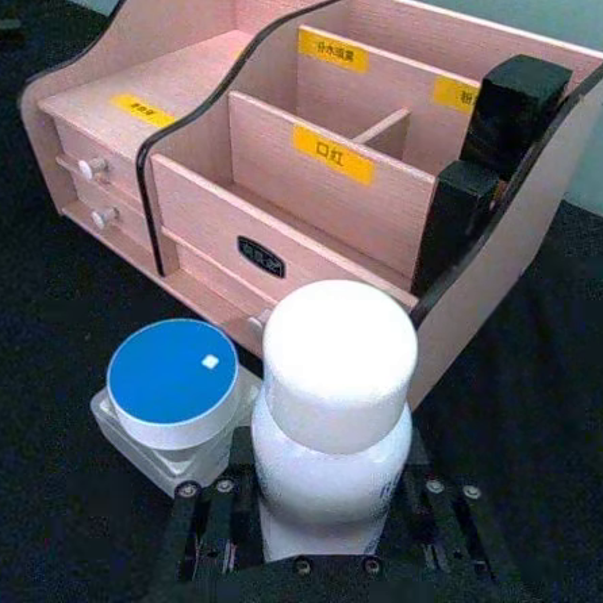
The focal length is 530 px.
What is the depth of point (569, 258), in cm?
35.7
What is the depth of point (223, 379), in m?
0.216
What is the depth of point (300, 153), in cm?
27.9
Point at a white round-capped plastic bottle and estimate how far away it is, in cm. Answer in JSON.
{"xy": [333, 421], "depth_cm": 10.9}
